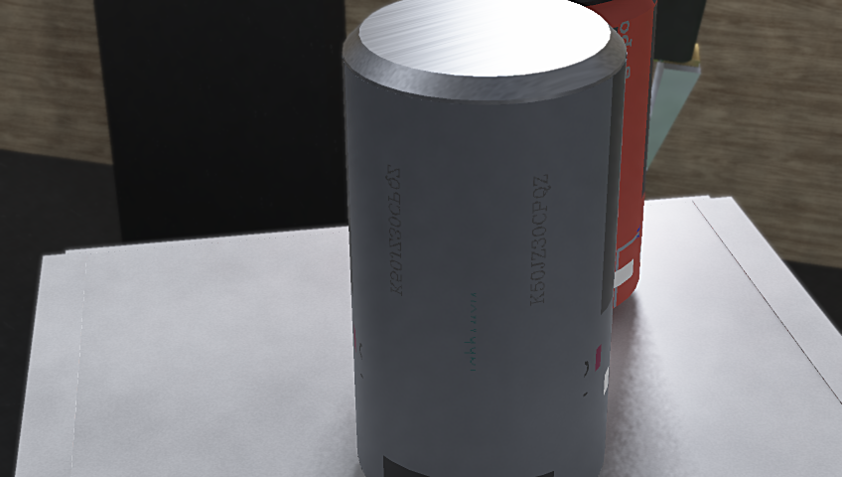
Prompt: Judging by depth only, is pixel (327, 392) nearer to the viewer than the can located at (483, 235)?
(A) No
(B) Yes
Response: A

Prompt: Let me know the depth of pixel (284, 226).
(A) 4.81 metres
(B) 2.59 metres
Response: B

Prompt: Quick sanity check: pixel (291, 62) more than 2 metres out from the camera?
(A) No
(B) Yes
Response: B

Prompt: Which of these two is further from the camera: pixel (241, 429), pixel (214, 174)?
(A) pixel (214, 174)
(B) pixel (241, 429)
Response: A

Prompt: I want to know how far pixel (357, 361) is from the camera.
(A) 0.19 metres
(B) 0.26 metres
(C) 0.53 metres
(D) 0.38 metres
Response: D

Prompt: Pixel (129, 97) — depth?
(A) 2.88 metres
(B) 1.93 metres
Response: A

Prompt: Estimate how far pixel (214, 174) lies from the can located at (483, 235) in the physical scene.
(A) 2.42 metres
(B) 9.87 metres
(C) 4.89 metres
(D) 19.92 metres
Response: A

